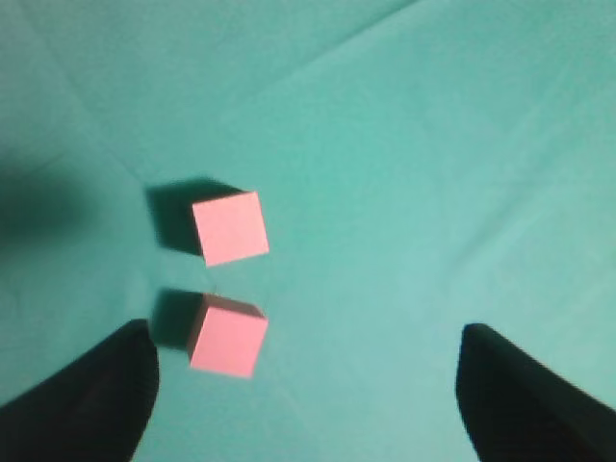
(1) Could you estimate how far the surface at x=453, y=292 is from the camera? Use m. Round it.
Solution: 0.30
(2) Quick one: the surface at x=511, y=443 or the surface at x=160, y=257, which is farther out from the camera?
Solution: surface at x=160, y=257
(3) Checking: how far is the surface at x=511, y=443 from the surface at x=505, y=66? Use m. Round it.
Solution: 0.26
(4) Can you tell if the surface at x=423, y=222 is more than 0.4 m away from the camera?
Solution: No
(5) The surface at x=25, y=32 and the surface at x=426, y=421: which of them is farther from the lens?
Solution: surface at x=426, y=421
